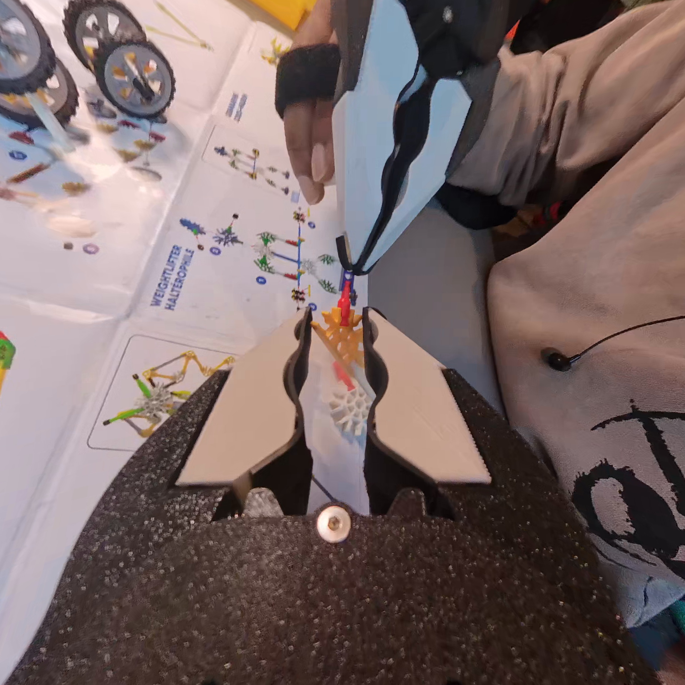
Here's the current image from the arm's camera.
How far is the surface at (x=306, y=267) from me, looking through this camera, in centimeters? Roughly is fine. ~22cm
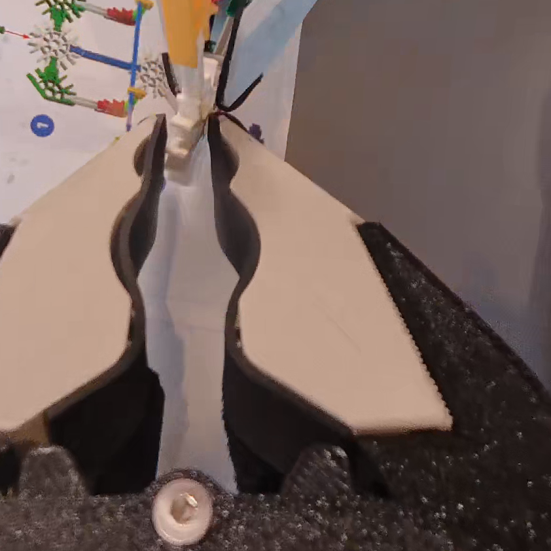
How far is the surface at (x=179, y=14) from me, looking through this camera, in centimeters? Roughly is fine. ~9cm
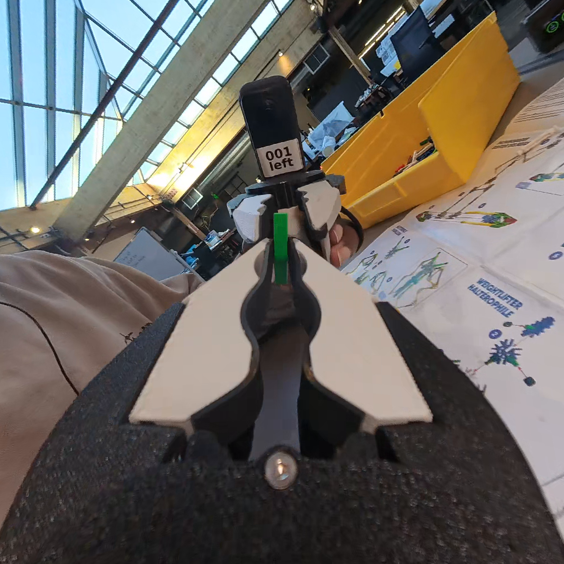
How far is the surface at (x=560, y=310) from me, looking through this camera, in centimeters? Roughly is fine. ~15cm
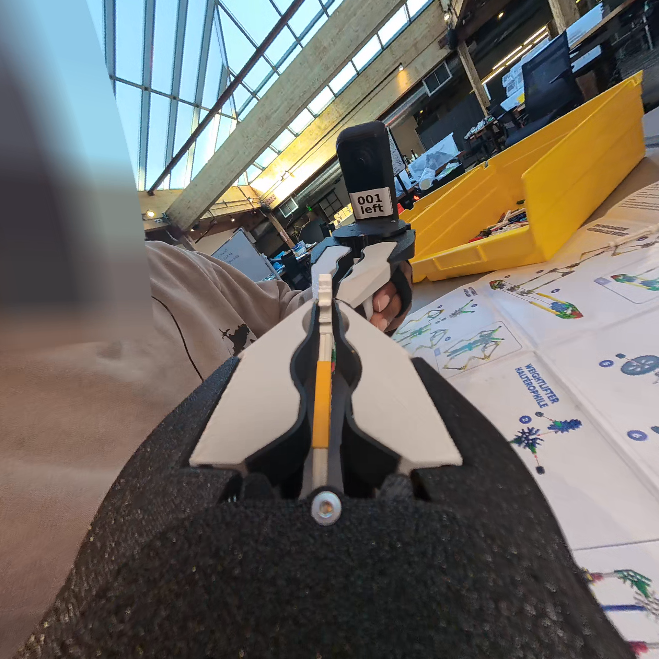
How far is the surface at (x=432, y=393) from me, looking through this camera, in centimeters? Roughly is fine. ~8cm
